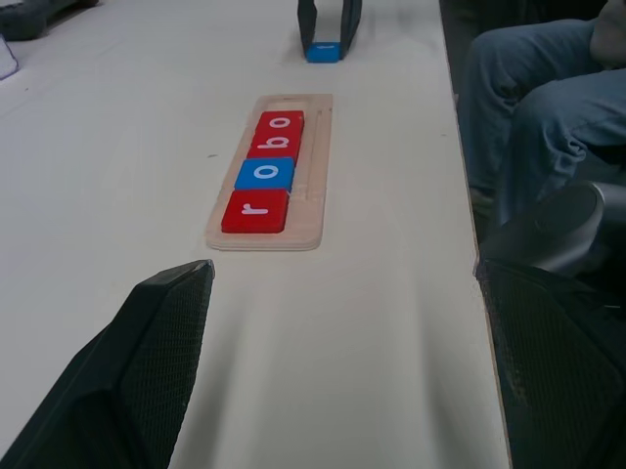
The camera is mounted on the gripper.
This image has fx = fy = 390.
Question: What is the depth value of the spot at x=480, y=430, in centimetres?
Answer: The spot at x=480, y=430 lies at roughly 12.8 cm from the camera.

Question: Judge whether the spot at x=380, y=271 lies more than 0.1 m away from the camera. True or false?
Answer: True

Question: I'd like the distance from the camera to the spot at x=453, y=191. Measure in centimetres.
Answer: From the viewpoint of this photo, the spot at x=453, y=191 is 21.7 cm away.

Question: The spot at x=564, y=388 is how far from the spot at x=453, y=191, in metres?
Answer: The spot at x=564, y=388 lies at a distance from the spot at x=453, y=191 of about 0.161 m.

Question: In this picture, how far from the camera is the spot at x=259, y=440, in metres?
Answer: From the lens, the spot at x=259, y=440 is about 0.131 m away.

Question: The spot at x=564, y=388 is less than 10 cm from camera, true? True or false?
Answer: True

